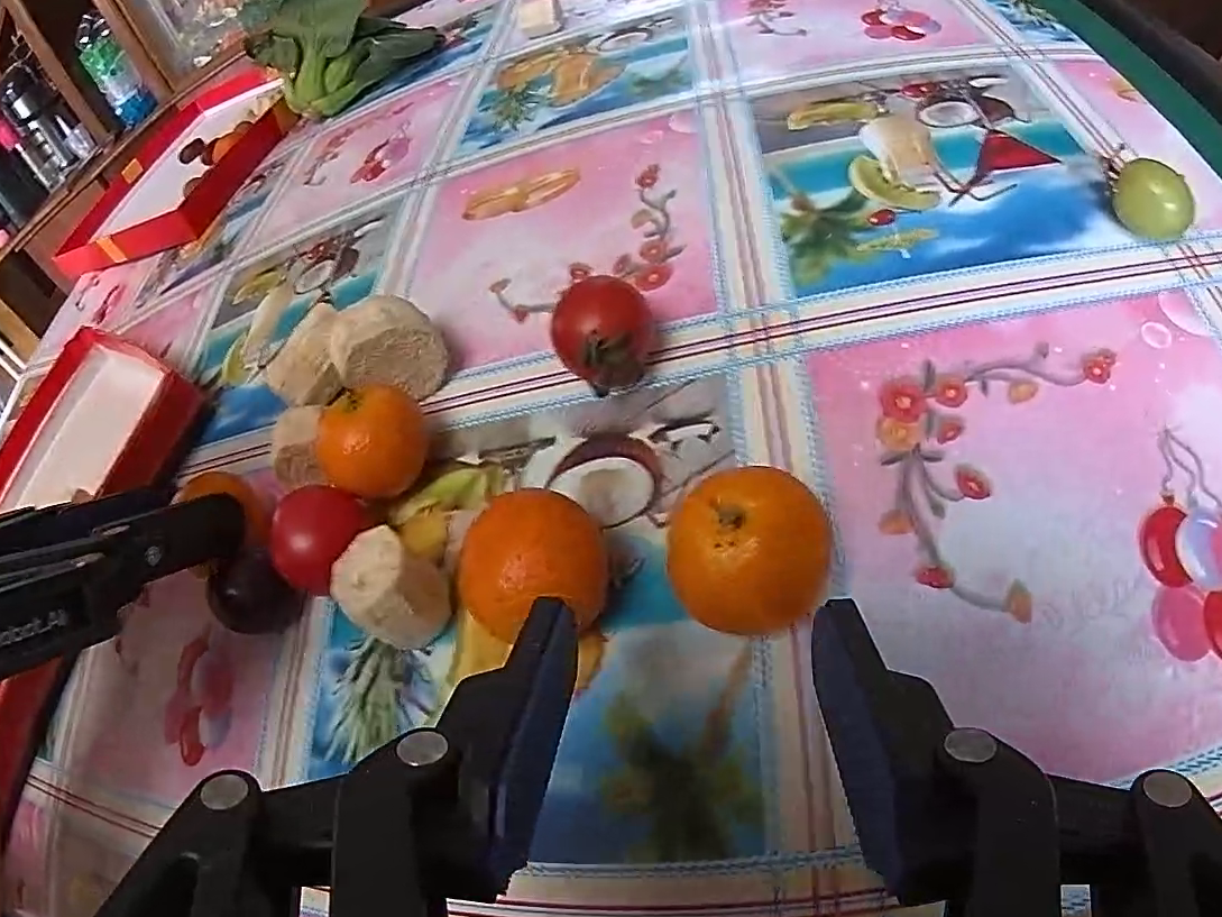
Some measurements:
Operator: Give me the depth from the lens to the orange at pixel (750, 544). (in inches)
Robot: 5.1 in.
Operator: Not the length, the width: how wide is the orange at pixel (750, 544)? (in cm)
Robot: 3.3 cm.
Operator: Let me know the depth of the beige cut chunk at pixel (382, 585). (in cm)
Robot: 14.7 cm.
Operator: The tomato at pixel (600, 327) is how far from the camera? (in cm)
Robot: 18.1 cm.
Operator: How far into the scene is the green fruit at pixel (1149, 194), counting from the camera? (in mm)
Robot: 168 mm.
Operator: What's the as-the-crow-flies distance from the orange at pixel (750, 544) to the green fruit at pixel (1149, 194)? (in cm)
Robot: 16.5 cm.
